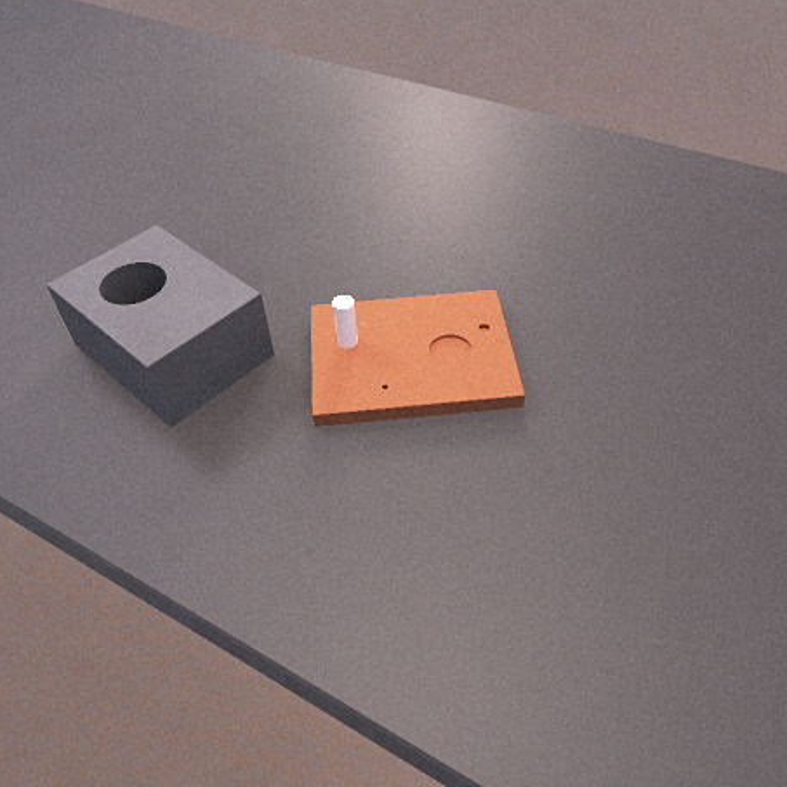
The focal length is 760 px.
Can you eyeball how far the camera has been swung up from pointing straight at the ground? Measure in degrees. 42
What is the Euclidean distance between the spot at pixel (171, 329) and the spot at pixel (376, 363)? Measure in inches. 5.5
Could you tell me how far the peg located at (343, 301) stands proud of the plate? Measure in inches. 1.5
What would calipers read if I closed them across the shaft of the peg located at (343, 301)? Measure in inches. 0.6
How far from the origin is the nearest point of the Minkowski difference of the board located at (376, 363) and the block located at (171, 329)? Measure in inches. 1.1
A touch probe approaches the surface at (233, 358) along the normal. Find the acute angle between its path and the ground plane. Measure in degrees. 0
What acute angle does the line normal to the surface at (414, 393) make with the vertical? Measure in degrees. 0
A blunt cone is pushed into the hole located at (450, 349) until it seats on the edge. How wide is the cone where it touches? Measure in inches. 1.2
